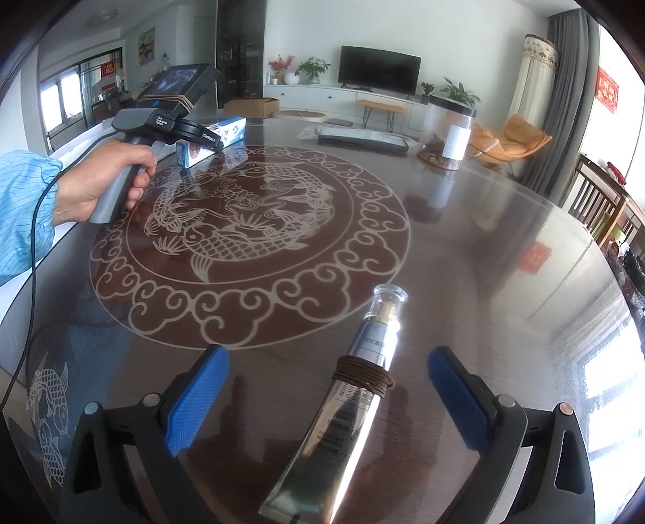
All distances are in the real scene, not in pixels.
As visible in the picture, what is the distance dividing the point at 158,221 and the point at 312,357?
20.9cm

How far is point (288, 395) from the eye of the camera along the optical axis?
0.392 feet

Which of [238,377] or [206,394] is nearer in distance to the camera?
[206,394]

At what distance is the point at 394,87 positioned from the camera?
6.753 ft

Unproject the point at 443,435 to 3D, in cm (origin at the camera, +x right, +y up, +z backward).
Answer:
(6.5, -8.7, -10.5)

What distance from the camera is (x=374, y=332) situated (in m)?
0.123

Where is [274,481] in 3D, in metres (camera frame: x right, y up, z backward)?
(-0.025, -0.098, -0.087)

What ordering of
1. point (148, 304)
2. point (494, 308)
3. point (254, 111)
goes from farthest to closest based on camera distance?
1. point (254, 111)
2. point (494, 308)
3. point (148, 304)

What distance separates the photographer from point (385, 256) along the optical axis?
0.644 ft

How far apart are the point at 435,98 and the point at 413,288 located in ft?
1.113

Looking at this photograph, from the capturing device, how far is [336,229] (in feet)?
0.701

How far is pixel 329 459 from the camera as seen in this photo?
0.088 m

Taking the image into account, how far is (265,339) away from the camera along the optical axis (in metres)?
0.141

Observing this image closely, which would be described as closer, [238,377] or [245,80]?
[238,377]

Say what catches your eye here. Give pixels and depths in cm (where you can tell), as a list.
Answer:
- clear bag [360,139]
- clear jar [450,133]
- television [379,72]: 198.4 cm
- clear cap [389,300]
- orange rocking chair [512,139]: 137.8 cm
- light blue sleeve [24,210]

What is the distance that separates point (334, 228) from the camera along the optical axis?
0.215 m

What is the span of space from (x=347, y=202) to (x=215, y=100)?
3.970m

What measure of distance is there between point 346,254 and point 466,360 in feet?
0.391
